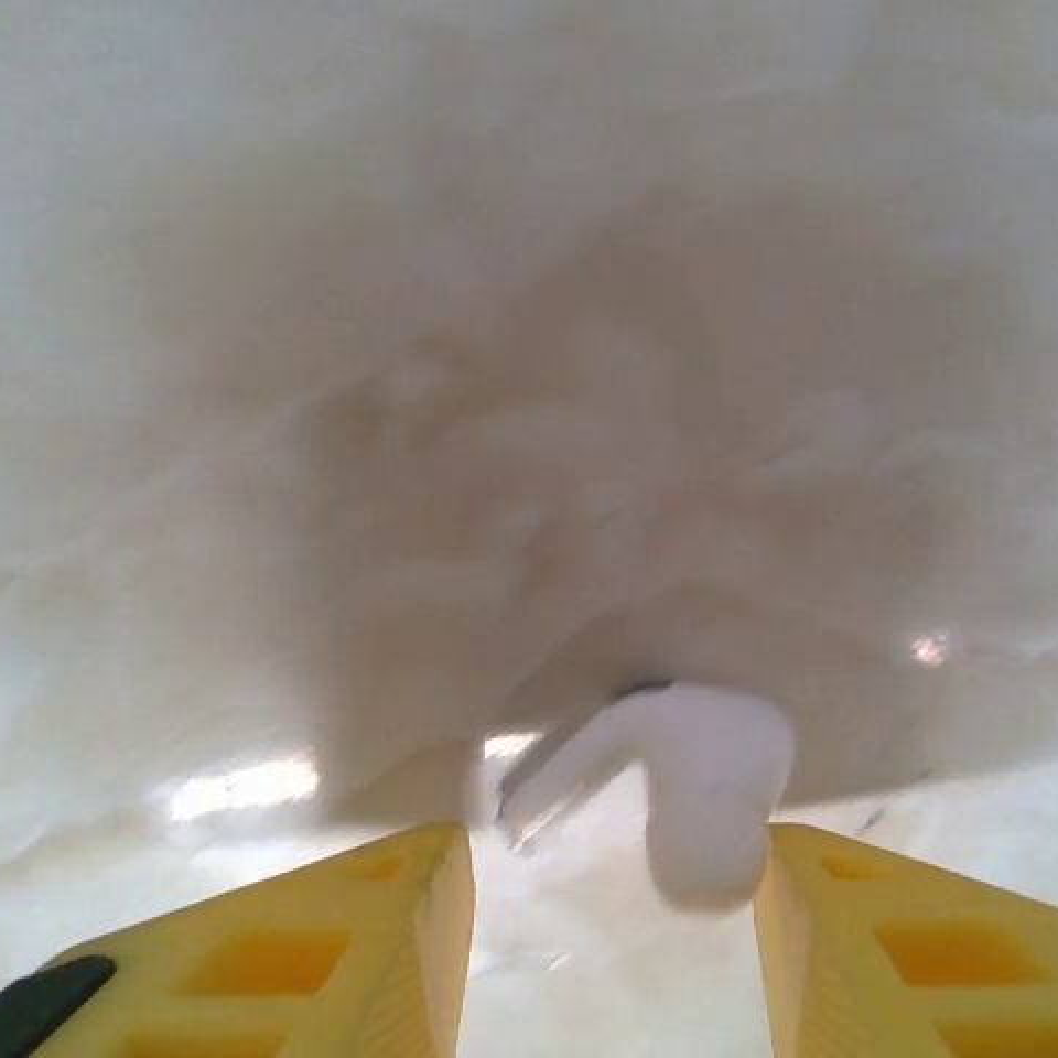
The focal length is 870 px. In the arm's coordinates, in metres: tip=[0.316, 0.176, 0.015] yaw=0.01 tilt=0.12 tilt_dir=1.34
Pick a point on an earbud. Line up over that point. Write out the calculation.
Earbud: at (704, 781)
Spot straight below the gripper: (614, 820)
Gap right in the picture ~ 0.009 m
Gap up in the picture ~ 0.008 m
Picture right, in the arm's axes = (cos(yaw), sin(yaw)) = (cos(0.01), sin(0.01)) = (1.000, 0.010)
Picture up, in the arm's axes = (-sin(yaw), cos(yaw)) = (-0.010, 1.000)
Move = gap right * picture right + gap up * picture up = 0.009 * (1.000, 0.010) + 0.008 * (-0.010, 1.000) = (0.009, 0.008) m
Goal = tip + move = (0.316, 0.176) + (0.009, 0.008) = (0.325, 0.184) m
Length of the move = sqrt(0.009**2 + 0.008**2) = 0.012 m
Lined up before moving (within 0.02 m)? 0.012 < 0.02, so yes
